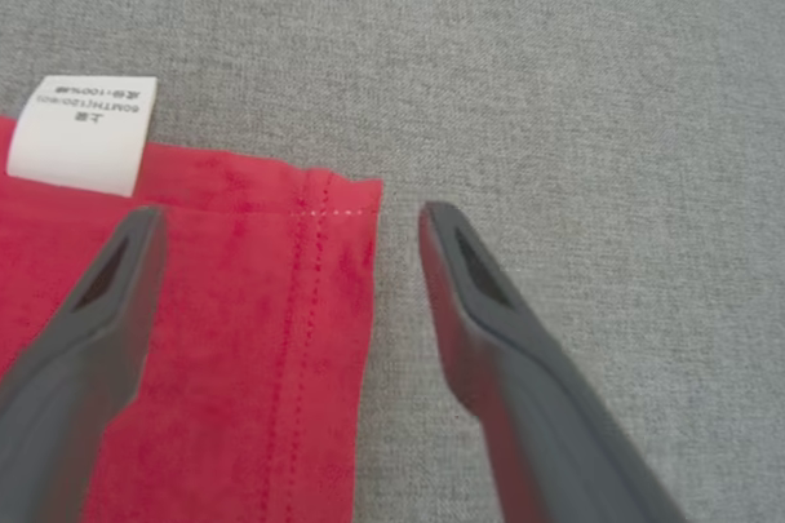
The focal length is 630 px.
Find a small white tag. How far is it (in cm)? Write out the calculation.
Pixel: (81, 127)
Endpoints: (20, 114), (144, 139)
Span in the image = √((144 − 20)² + (139 − 114)²) = 126 px
True span ≈ 2.9 cm
Depth = focal length × true span / span in the image = 630 × 2.9 / 126 = 14.5 cm
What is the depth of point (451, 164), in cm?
16.8
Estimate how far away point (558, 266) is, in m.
0.165
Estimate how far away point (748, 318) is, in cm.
17.4
